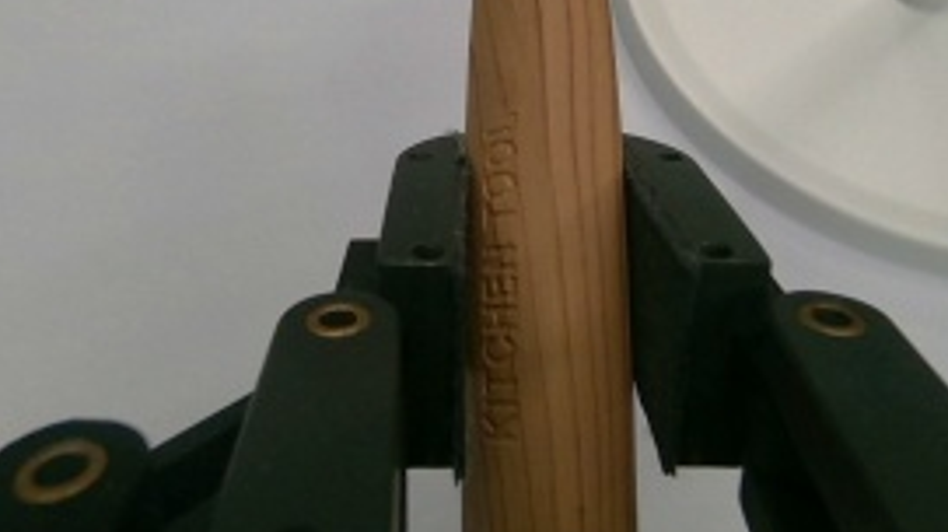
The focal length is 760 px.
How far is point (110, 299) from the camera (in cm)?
19.4
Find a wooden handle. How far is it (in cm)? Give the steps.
Pixel: (547, 376)
Edges: (474, 190), (620, 190)
Size in pixels = 620 - 474 = 146 px
Physical size: about 1.7 cm
Depth = focal length * physical size / size in pixels = 760 * 1.7 / 146 = 8.8 cm
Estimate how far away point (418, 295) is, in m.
0.07
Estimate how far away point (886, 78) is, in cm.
24.3
